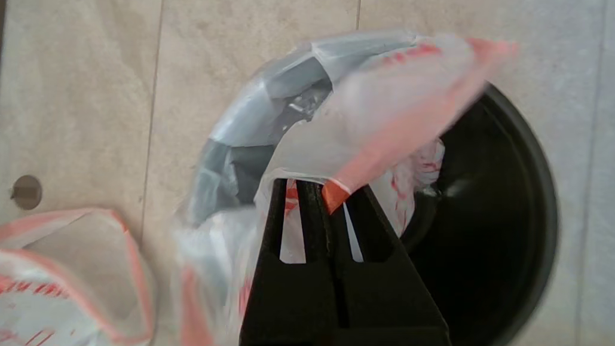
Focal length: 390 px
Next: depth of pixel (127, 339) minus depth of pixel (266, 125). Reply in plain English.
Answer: Looks like 19.3 centimetres.
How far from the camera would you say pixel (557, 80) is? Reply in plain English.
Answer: It's roughly 50.2 centimetres from the lens.
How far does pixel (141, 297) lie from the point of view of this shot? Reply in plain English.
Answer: Its depth is about 52.4 centimetres.
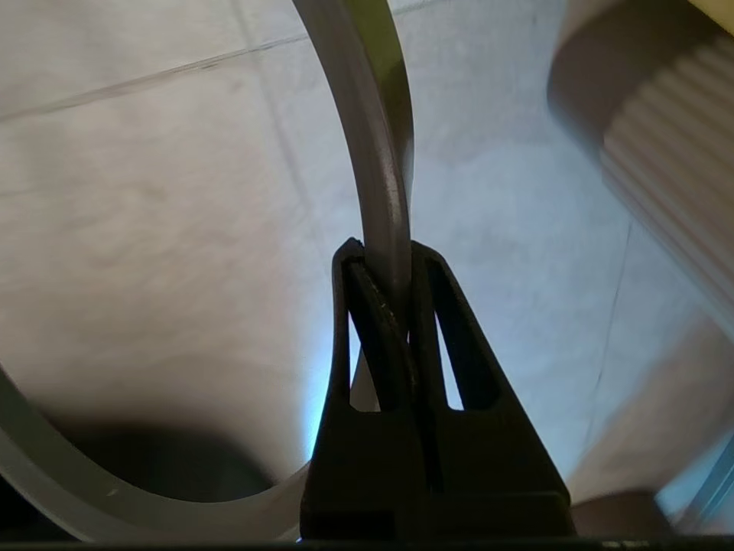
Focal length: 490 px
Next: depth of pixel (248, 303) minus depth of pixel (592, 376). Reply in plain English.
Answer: Looks like -18.3 centimetres.
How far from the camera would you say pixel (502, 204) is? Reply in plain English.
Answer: It's roughly 47.1 centimetres from the lens.
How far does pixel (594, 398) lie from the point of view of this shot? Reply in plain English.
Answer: Its depth is about 72.9 centimetres.
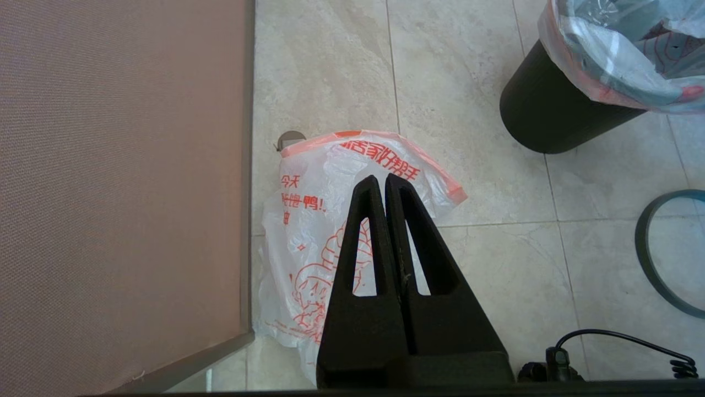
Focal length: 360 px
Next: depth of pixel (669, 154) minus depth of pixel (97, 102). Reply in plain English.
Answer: Looks like 47.3 centimetres.
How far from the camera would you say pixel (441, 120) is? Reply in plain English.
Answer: It's roughly 76.0 centimetres from the lens.
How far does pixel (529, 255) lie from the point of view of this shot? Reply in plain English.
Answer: Its depth is about 69.6 centimetres.
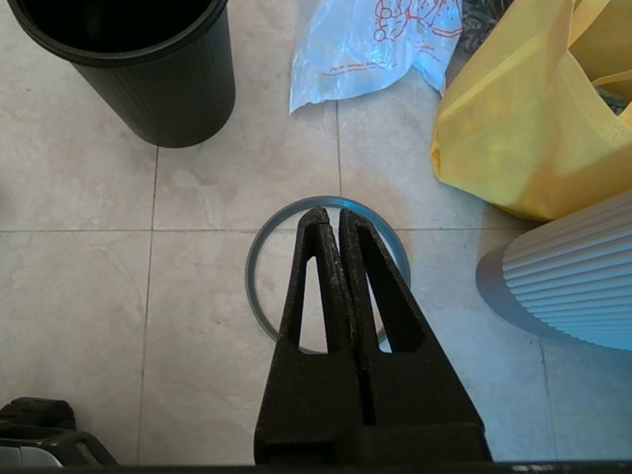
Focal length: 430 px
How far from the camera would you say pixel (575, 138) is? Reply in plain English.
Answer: It's roughly 44.0 centimetres from the lens.
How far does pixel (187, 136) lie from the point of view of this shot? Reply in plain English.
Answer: Its depth is about 66.5 centimetres.
